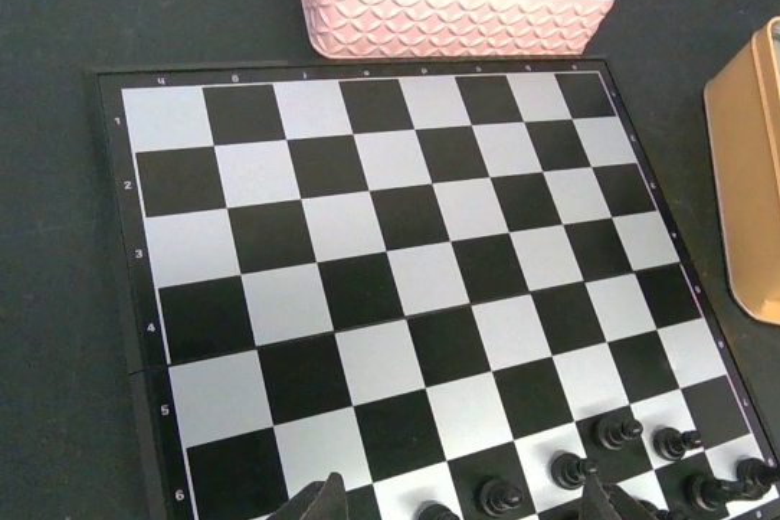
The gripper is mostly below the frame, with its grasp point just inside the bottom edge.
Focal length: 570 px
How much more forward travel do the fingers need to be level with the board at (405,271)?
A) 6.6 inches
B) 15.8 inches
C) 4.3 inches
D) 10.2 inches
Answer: A
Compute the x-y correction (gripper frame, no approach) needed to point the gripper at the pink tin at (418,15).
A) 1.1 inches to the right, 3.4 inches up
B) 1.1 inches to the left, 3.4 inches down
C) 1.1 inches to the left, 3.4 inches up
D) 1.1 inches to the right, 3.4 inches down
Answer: C
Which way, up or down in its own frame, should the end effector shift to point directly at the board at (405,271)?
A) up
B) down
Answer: B
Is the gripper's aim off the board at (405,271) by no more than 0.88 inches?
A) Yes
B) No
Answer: B
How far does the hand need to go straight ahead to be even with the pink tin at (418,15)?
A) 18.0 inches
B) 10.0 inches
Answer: B
